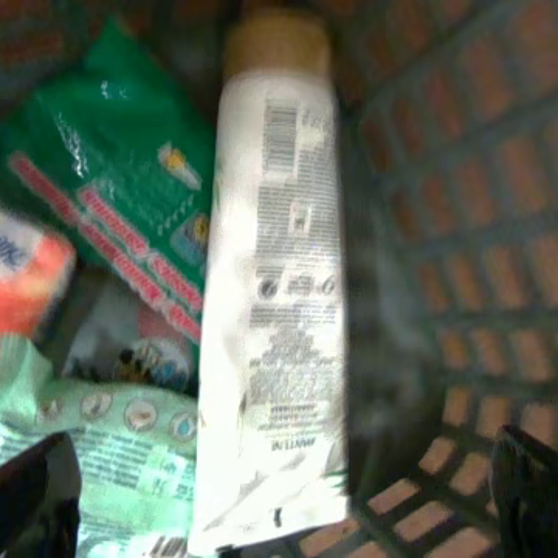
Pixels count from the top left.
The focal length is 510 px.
Is the green printed packet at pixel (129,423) positioned right of where the gripper is? (Y/N) -> N
From the camera's view, compared with the green printed packet, is the barcode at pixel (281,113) right or left? -> right
Can you tell me whether moving the gripper 4 cm forward would bring its fingertips beyond the green printed packet? (Y/N) -> N
